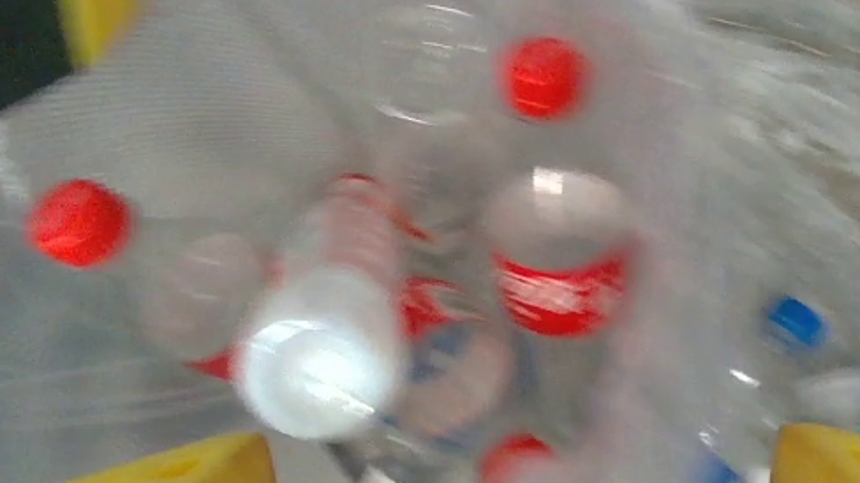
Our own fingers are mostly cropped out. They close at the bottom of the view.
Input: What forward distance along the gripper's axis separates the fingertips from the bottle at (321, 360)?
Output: 114 millimeters.
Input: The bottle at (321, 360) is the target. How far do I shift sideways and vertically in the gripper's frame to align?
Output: Left 65 millimeters and down 73 millimeters.
